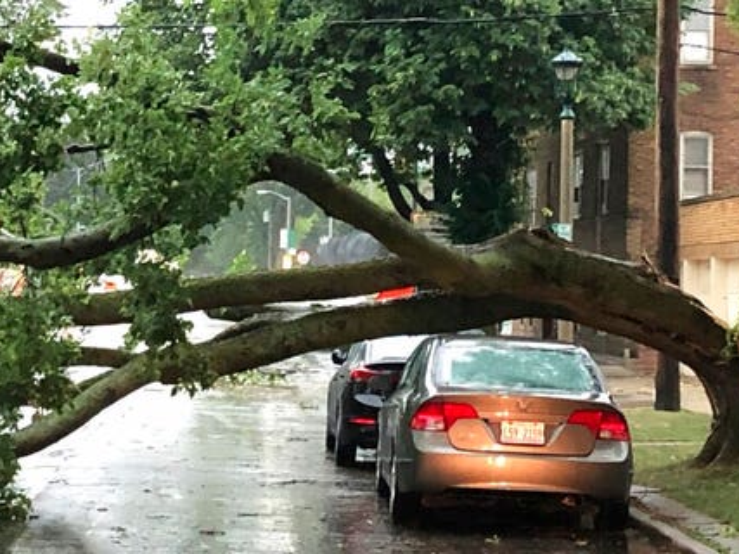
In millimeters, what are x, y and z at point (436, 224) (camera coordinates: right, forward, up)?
(1699, 36815, 1329)

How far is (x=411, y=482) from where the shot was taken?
37.0ft

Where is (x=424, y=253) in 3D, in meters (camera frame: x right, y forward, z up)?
(0.45, 11.86, 0.19)

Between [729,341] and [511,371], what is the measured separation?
2.73 meters

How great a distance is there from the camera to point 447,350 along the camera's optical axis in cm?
1225

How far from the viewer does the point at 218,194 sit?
29.2 feet

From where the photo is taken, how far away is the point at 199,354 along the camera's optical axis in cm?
1039

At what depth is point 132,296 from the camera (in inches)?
378

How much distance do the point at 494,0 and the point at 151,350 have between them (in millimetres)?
21071

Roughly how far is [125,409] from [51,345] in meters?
14.1

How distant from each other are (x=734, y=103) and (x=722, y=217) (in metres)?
6.82

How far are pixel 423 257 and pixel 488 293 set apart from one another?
0.90 metres

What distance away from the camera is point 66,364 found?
1082cm

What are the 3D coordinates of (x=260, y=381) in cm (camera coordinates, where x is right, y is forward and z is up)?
(-234, 3154, -225)

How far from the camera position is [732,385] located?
13616 mm

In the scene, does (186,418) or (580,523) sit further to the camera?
(186,418)

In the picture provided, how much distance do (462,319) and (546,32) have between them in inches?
672

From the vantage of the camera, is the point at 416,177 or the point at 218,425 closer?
the point at 218,425

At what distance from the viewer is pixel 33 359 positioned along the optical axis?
10218mm

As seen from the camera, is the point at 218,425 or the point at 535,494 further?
the point at 218,425

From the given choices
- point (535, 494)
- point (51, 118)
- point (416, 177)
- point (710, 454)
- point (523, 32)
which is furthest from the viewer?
point (416, 177)

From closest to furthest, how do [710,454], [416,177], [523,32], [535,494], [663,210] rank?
[535,494], [710,454], [663,210], [523,32], [416,177]

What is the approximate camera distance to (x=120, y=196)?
8973 mm
